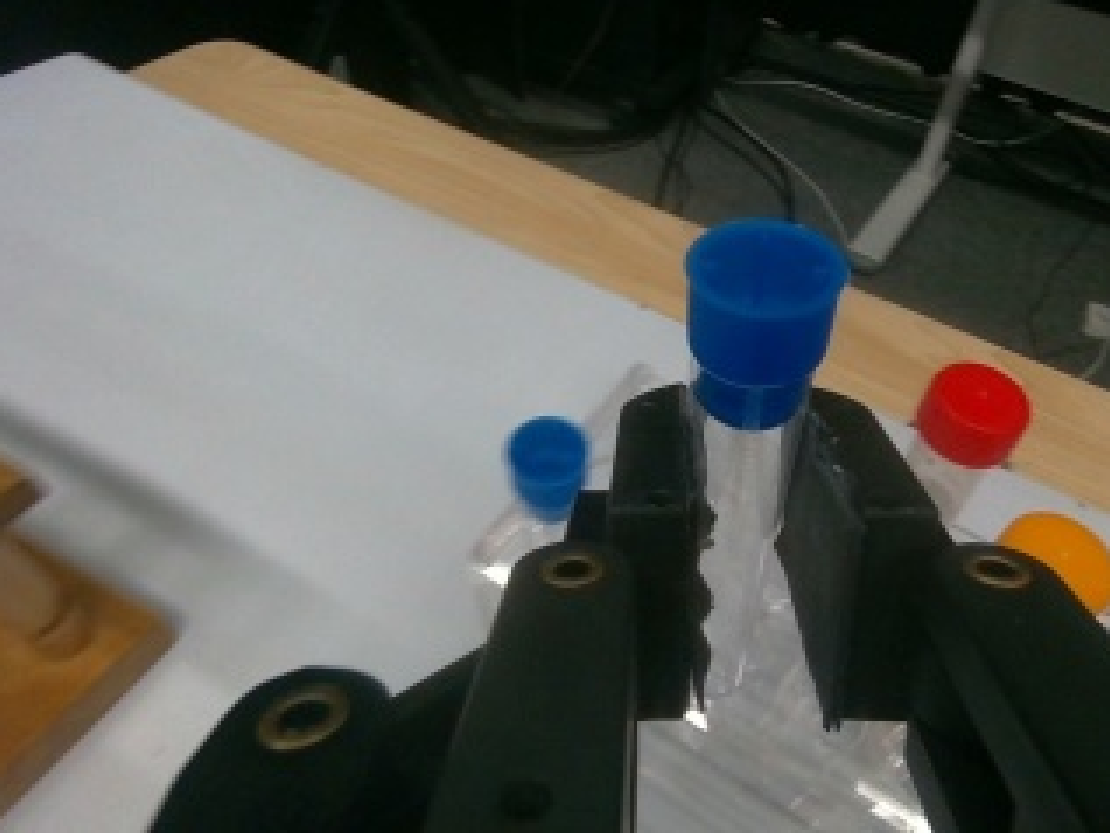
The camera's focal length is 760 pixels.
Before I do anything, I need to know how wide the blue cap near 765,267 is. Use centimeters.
1.3 cm
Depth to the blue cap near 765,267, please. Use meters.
0.068 m
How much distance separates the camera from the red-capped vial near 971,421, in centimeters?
15.0 cm
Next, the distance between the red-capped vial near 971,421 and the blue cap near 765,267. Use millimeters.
98 mm
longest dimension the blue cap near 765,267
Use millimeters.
20 mm
